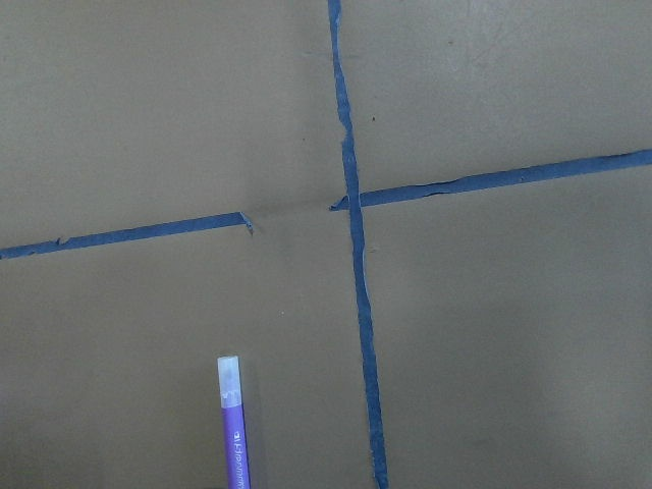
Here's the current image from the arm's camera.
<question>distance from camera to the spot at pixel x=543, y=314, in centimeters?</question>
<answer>Approximately 30.3 cm.</answer>
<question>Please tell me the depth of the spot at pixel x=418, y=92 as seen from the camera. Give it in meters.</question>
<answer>About 0.335 m.</answer>
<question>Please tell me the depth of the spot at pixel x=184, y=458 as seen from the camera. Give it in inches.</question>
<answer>I'd say 14.5 in.</answer>
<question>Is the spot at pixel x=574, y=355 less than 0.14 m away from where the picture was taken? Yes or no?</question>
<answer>No.</answer>
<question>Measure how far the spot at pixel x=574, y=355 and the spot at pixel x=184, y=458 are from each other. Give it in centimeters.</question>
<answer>About 29.3 cm, straight-line.</answer>
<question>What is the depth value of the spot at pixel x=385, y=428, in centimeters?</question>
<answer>Roughly 32.7 cm.</answer>
